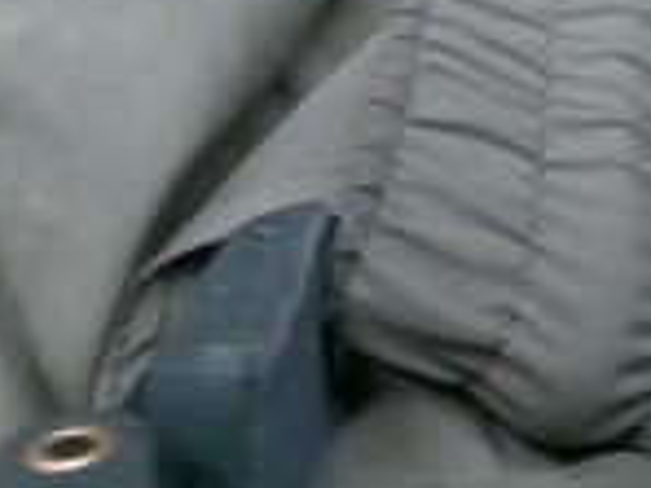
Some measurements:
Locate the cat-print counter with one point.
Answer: I'd need a view that shows the cat-print counter, and this one doesn't.
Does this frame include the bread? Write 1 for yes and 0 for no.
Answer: 0
